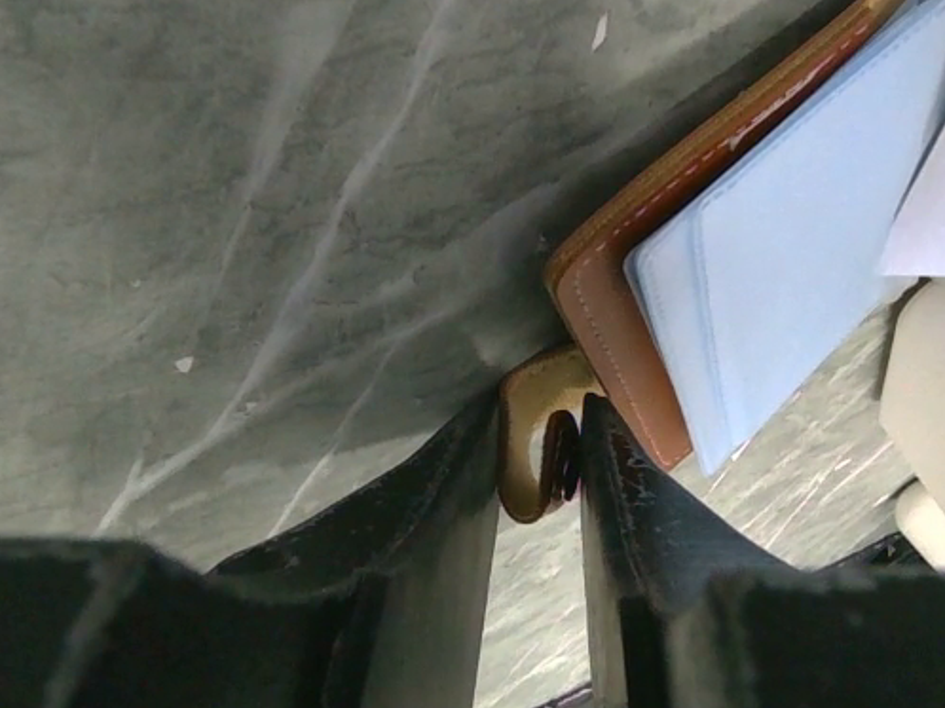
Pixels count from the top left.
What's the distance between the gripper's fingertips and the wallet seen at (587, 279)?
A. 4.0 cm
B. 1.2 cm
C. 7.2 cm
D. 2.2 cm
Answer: A.
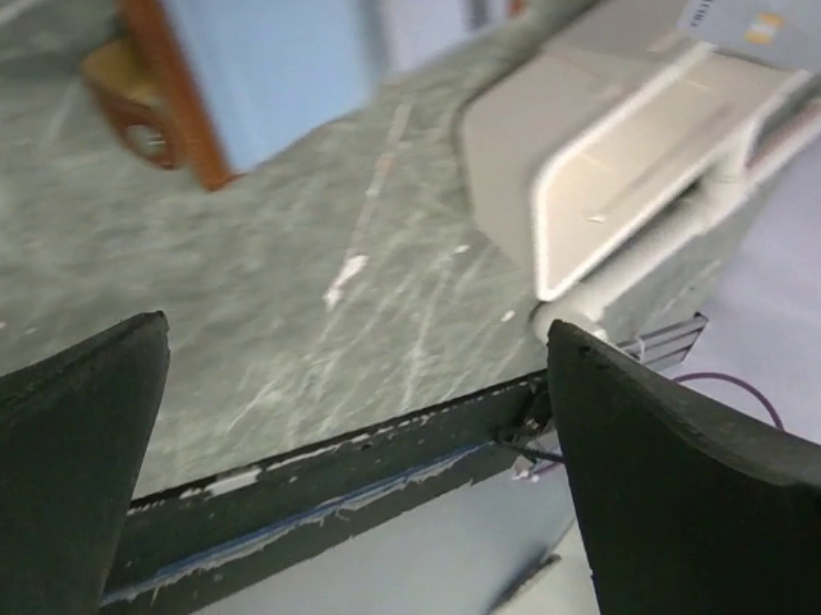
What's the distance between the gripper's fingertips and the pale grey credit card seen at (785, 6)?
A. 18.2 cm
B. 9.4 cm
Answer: A.
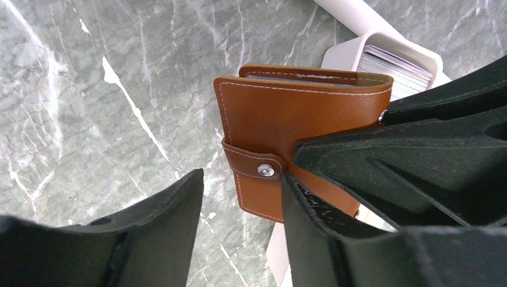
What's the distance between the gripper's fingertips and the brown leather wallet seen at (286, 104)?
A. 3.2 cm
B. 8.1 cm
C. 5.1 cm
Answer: C.
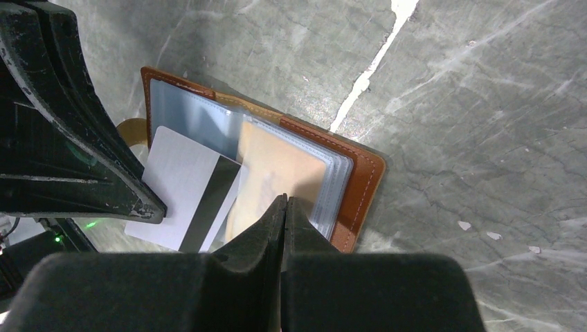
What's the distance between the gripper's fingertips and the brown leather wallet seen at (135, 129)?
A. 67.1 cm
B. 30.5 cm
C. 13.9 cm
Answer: C.
